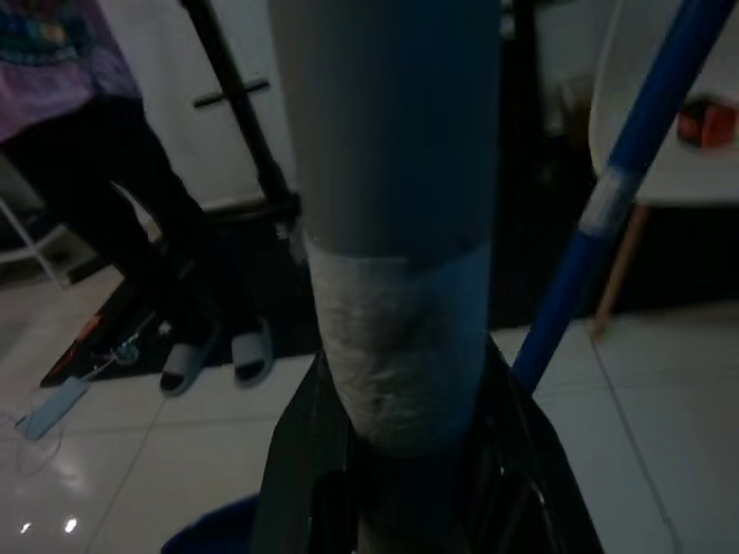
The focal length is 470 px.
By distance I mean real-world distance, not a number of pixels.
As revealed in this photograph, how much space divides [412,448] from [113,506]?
125.2 cm

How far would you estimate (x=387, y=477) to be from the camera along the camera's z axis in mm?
70

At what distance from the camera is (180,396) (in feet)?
4.200

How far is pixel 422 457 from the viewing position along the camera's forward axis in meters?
0.067

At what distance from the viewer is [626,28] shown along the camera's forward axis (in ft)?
3.065

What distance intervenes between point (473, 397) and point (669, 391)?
3.412 feet

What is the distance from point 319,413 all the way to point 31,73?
110.1cm

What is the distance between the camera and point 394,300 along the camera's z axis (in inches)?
2.13

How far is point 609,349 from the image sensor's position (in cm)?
102.3

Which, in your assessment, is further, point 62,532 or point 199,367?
point 199,367

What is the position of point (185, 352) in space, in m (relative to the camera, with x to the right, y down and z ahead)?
(-0.526, 0.216, 1.322)

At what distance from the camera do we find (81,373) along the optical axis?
1.470 meters

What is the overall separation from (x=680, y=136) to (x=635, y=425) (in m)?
0.560

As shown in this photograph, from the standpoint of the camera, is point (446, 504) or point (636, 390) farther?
point (636, 390)

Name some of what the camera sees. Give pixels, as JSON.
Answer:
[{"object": "handle", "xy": [394, 230]}]

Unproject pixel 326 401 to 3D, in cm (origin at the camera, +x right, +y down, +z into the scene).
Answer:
(-0.7, 1.9, 7.1)

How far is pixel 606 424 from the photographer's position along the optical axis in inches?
35.55
